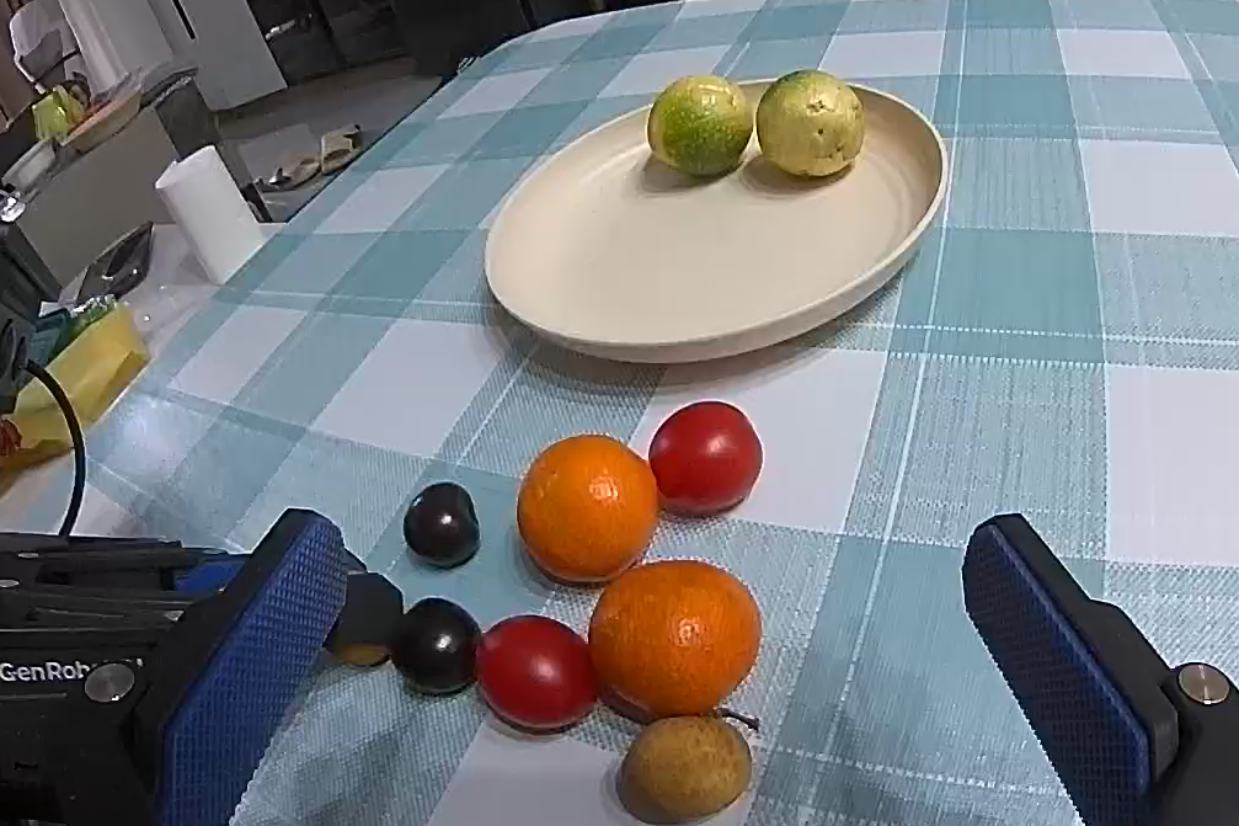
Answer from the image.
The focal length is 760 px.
**Question:** If objects in the photo were listed from top to bottom, which of the small brown fruit at 683,771 or the speckled green fruit at 697,126 would come earlier?
**Answer:** the speckled green fruit

**Question:** A time-of-flight sensor at the camera times light round trips. Which gives the shorter round trip: the speckled green fruit at 697,126 or the small brown fruit at 683,771?
**Answer:** the small brown fruit

